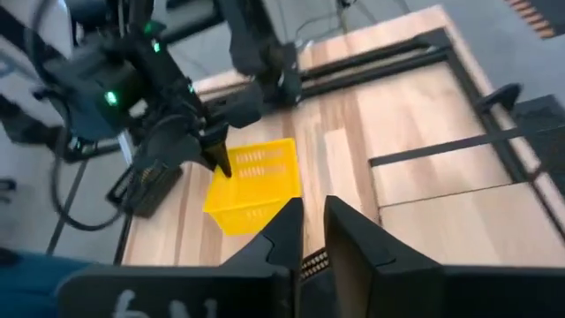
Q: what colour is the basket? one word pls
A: Yellow
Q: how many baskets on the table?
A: Just one
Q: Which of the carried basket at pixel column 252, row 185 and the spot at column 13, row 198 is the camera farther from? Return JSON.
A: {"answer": "spot at column 13, row 198"}
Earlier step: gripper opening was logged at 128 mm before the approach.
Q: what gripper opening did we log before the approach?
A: The logged gripper opening was 128 mm.
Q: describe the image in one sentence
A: A wrist or gripper camera view of a black robot arm at a plastic basket on a light wooden tabletop, with dark gripper jaws at the bottom edge.
